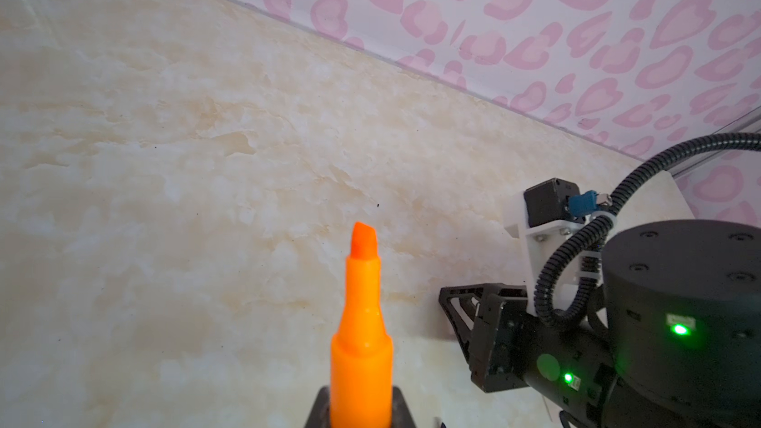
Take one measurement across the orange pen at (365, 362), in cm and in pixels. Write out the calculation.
Physical span ≈ 1.5 cm
Opposite edges: (331, 362), (392, 363)
Apparent span = √((392 − 331)² + (363 − 362)²) = 61 px
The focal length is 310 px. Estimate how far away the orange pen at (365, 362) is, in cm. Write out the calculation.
Distance from the camera = focal length × physical span / apparent span = 310 × 1.5 / 61 = 7.6 cm
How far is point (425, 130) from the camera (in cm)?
43.4
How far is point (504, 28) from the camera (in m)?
0.469
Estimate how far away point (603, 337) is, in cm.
18.5
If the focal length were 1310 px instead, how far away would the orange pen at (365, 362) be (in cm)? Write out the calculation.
Distance from the camera = focal length × physical span / apparent span = 1310 × 1.5 / 61 = 32.2 cm
